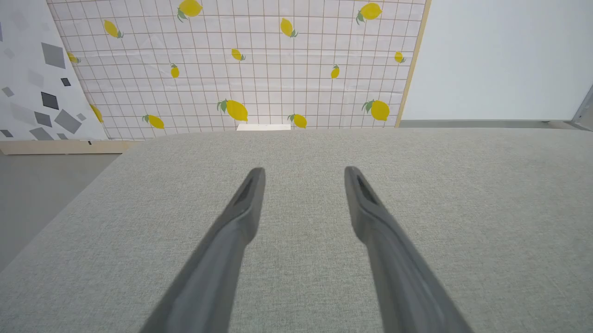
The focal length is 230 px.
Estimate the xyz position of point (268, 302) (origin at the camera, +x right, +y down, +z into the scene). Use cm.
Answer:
(-2.0, 11.2, 17.6)

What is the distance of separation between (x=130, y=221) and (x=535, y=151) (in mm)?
616

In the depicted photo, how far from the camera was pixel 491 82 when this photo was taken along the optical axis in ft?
3.341

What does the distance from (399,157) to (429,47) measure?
841 mm

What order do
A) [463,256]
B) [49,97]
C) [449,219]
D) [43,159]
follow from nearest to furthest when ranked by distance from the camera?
[463,256] < [449,219] < [49,97] < [43,159]

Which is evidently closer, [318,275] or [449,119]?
[318,275]

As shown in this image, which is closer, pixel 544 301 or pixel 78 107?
pixel 544 301

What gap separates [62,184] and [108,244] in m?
0.901

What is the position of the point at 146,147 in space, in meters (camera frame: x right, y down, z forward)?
(-0.261, -0.018, 0.402)

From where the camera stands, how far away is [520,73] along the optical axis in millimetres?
997

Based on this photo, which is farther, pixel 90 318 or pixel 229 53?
pixel 229 53

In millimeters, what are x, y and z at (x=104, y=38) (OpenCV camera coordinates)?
(-616, -390, 724)

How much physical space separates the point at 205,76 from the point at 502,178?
0.840 m

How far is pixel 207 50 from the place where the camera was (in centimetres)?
75.8

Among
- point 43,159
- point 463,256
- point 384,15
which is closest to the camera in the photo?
point 463,256

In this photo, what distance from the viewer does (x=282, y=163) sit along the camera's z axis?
33.2cm

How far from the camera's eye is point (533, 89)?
104.0cm

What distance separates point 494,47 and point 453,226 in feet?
3.644

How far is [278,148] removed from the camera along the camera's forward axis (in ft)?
1.217

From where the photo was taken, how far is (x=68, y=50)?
73.4 centimetres

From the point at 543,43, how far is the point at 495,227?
4.078 ft

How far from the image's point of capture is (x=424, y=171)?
1.037ft

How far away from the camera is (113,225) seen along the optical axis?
0.242m
